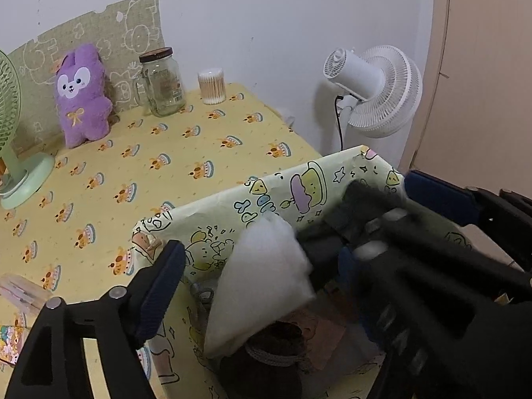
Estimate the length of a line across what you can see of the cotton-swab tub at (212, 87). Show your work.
Actual span ≈ 5.7 cm
Opposite edges: (199, 89), (225, 85)
Apparent span = √((225 − 199)² + (89 − 85)²) = 26 px
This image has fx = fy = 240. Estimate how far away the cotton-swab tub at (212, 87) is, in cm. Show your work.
Distance = focal length × actual span / apparent span = 240 × 5.7 / 26 = 52.6 cm
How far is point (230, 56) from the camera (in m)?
0.578
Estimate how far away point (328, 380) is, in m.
0.131
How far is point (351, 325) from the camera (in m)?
0.161
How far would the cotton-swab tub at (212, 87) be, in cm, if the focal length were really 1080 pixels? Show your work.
Distance = focal length × actual span / apparent span = 1080 × 5.7 / 26 = 236.8 cm
